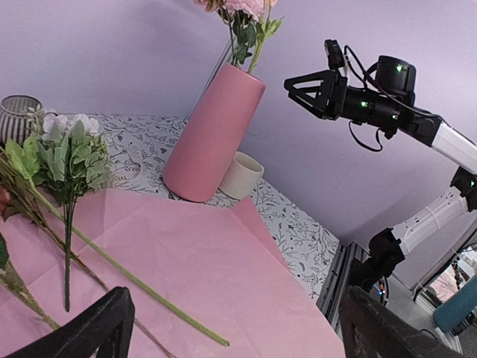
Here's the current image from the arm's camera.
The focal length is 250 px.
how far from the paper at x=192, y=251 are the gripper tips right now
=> 12.6 inches.
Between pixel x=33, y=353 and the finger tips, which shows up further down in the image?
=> In the image, pixel x=33, y=353 appears further down.
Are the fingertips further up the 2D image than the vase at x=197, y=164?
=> No.
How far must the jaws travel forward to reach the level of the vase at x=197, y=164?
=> 14.6 inches along the approach axis.
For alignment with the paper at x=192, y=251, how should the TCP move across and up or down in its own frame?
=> Go 2.8 inches left and 7.7 inches down.
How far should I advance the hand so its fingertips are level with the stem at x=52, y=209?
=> Roughly 6.7 inches ahead of the tips.
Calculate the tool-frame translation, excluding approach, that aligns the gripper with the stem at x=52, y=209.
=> Go 9.8 inches left and 2.9 inches down.
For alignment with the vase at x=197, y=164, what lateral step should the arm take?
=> Something like 2.9 inches left.
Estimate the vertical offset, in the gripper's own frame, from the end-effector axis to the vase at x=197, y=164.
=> Shift 3.8 inches down.
